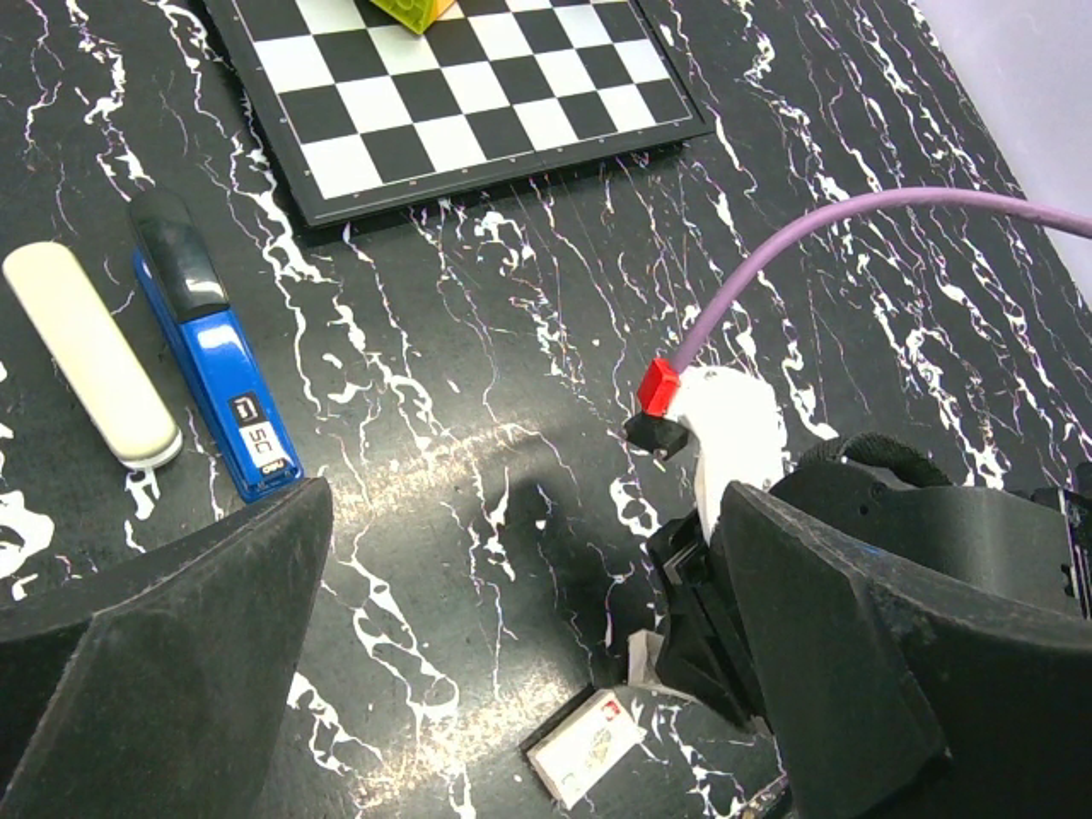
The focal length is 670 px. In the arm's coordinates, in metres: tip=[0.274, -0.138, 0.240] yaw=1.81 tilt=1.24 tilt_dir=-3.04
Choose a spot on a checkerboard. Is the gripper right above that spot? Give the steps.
Checkerboard: at (463, 103)
Spot straight below the gripper: (371, 582)
Error right in the image: about 0.029 m
Error up in the image: about 0.299 m
Image right, in the arm's axes = (cos(yaw), sin(yaw)) = (cos(1.81), sin(1.81)) = (-0.237, 0.972)
Image up, in the arm's axes = (-sin(yaw), cos(yaw)) = (-0.972, -0.237)
Move = error right * image right + error up * image up = 0.029 * (-0.237, 0.972) + 0.299 * (-0.972, -0.237) = (-0.298, -0.043) m
Target = tip + move = (0.274, -0.138) + (-0.298, -0.043) = (-0.024, -0.181) m
Distance to move = sqrt((-0.298)^2 + (-0.043)^2) = 0.301 m
Lined up (within 0.02 m)? 0.301 >= 0.02, so no
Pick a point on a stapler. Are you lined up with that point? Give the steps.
Stapler: at (214, 365)
Spot straight below the gripper: (371, 582)
Error right in the image: about -0.086 m
Error up in the image: about 0.090 m
Image right, in the arm's axes = (cos(yaw), sin(yaw)) = (cos(1.81), sin(1.81)) = (-0.237, 0.972)
Image up, in the arm's axes = (-sin(yaw), cos(yaw)) = (-0.972, -0.237)
Move = error right * image right + error up * image up = -0.086 * (-0.237, 0.972) + 0.090 * (-0.972, -0.237) = (-0.067, -0.105) m
Target = tip + move = (0.274, -0.138) + (-0.067, -0.105) = (0.207, -0.243) m
Distance to move = sqrt((-0.067)^2 + (-0.105)^2) = 0.125 m
Lined up (within 0.02 m)? 0.125 >= 0.02, so no
